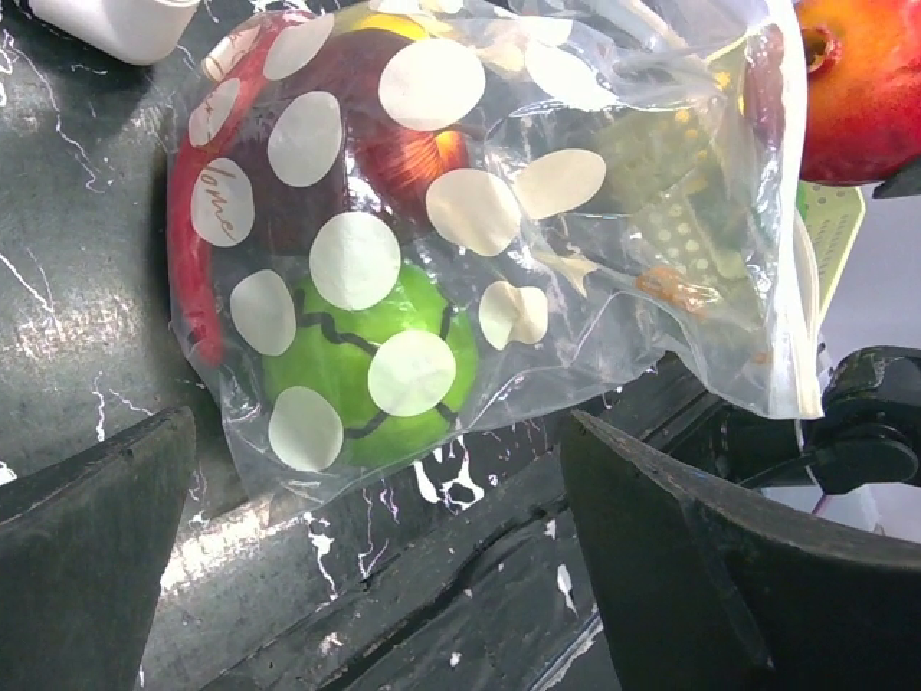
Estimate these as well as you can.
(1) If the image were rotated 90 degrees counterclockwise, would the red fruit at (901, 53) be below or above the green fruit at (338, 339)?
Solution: Above.
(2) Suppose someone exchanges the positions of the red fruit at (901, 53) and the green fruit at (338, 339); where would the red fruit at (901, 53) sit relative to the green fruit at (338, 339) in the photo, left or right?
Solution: Left.
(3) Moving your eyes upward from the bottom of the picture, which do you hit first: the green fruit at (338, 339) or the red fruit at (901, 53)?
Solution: The green fruit.
